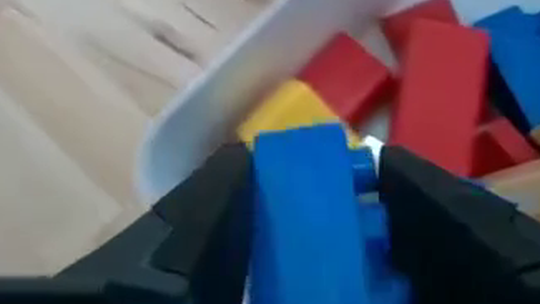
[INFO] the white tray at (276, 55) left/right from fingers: 0.6 cm left
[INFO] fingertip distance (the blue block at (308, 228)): 2.1 cm
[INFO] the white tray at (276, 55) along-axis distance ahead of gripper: 10.5 cm
